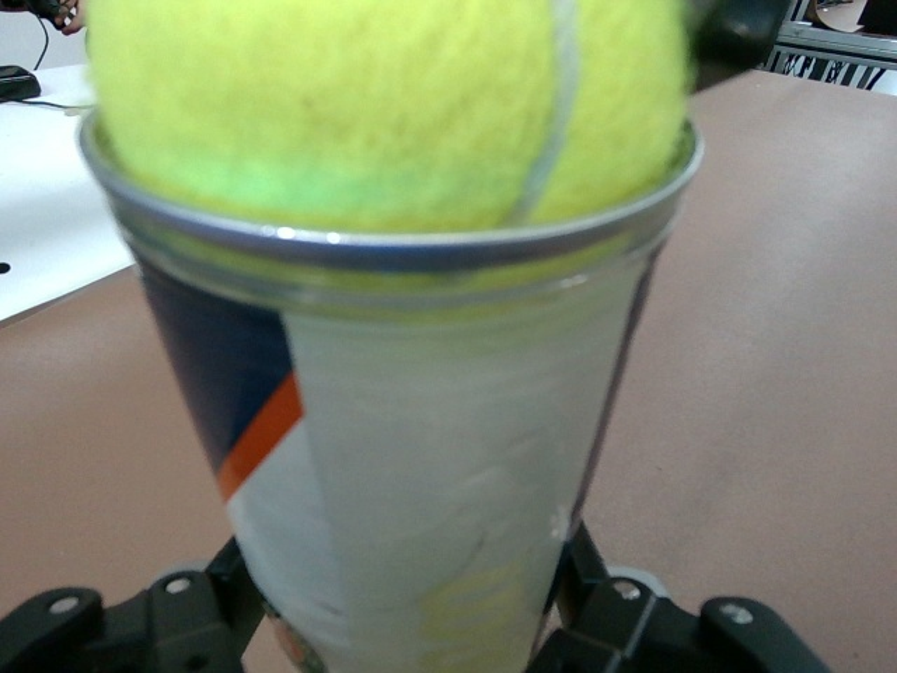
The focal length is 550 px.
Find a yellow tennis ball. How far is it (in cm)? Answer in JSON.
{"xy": [377, 107], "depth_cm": 5.4}
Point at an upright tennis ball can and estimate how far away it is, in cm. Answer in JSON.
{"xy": [449, 463], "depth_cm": 7.7}
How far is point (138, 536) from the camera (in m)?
0.24
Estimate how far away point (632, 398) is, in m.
0.33
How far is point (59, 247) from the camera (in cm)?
44.3
